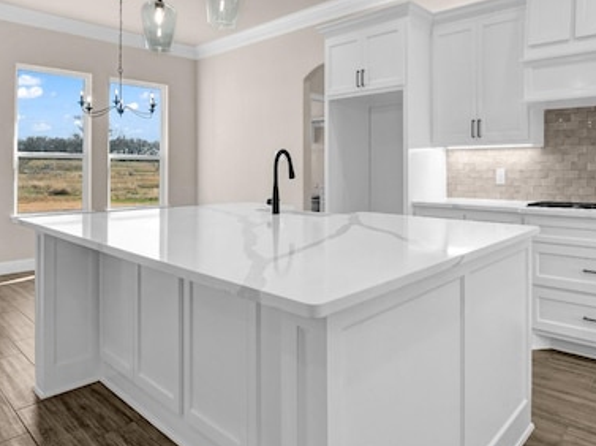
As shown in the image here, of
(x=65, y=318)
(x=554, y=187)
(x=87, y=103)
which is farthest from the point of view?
(x=87, y=103)

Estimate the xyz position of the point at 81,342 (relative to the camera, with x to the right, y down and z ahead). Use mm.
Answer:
(-1111, 603, 2808)

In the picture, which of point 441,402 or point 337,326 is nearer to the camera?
point 337,326

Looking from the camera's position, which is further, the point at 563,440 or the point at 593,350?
the point at 593,350

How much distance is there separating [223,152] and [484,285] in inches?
213

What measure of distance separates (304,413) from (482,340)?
828mm

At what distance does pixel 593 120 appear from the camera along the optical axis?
3128 millimetres

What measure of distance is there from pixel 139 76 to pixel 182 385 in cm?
540

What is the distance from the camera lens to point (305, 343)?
1.14m

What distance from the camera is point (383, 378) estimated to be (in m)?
1.27

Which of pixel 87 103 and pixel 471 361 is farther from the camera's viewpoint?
pixel 87 103

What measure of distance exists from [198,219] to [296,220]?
0.49 m

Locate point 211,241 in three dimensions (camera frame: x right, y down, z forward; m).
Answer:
(-0.29, 0.05, 1.74)

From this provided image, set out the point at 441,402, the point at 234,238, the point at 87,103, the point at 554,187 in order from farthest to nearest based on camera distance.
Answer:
the point at 87,103, the point at 554,187, the point at 234,238, the point at 441,402

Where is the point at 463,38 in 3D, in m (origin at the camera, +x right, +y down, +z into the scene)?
(1.31, -1.46, 3.50)

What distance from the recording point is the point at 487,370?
68.6 inches

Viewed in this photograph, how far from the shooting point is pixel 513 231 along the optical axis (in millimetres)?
1845

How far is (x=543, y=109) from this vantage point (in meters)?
3.30

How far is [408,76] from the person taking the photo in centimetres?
363

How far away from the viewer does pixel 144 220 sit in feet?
7.94

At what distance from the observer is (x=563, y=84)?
286cm

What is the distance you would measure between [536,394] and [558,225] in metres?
1.04

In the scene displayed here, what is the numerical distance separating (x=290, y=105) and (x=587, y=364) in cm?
400
